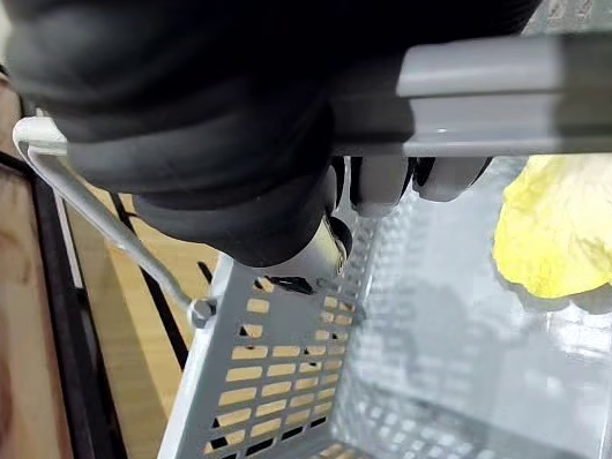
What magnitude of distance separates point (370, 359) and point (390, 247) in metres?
0.108

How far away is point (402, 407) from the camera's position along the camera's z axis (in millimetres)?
291

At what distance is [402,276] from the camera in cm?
32.6

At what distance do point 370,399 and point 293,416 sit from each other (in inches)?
2.99

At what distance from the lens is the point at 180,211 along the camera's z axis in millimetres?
66

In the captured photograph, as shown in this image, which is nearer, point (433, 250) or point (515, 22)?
point (515, 22)

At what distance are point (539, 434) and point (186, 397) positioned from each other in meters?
0.252

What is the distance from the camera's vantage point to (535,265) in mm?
251

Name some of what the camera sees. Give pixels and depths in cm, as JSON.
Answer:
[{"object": "basket handle", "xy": [534, 95], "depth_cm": 5.3}]

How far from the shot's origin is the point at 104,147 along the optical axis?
56 millimetres

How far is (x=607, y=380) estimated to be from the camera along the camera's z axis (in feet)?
0.768

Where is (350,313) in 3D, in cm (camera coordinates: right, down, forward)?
(4.2, 7.9, 32.5)

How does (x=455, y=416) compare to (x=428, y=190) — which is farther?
(x=455, y=416)

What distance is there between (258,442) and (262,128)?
0.246m

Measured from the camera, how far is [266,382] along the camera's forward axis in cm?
23.5

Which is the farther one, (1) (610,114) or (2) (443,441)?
(2) (443,441)

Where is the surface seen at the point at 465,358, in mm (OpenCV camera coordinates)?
(135, 108, 283)

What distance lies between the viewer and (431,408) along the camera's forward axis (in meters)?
0.282
